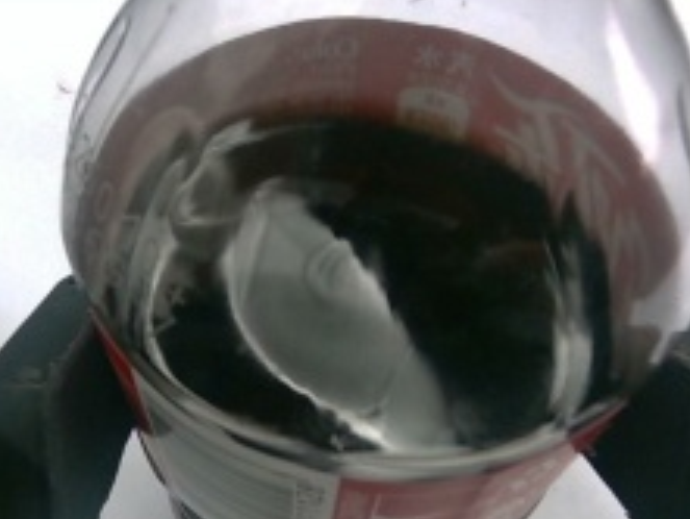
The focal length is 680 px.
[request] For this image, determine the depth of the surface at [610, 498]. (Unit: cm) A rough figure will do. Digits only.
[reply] 19
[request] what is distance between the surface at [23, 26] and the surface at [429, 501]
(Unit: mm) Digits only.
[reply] 309
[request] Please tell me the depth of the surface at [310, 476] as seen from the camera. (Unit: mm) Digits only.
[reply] 62
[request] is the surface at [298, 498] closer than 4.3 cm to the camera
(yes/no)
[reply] no
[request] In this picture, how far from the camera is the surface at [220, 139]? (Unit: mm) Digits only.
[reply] 70
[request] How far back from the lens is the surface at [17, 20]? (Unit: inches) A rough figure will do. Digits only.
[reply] 12
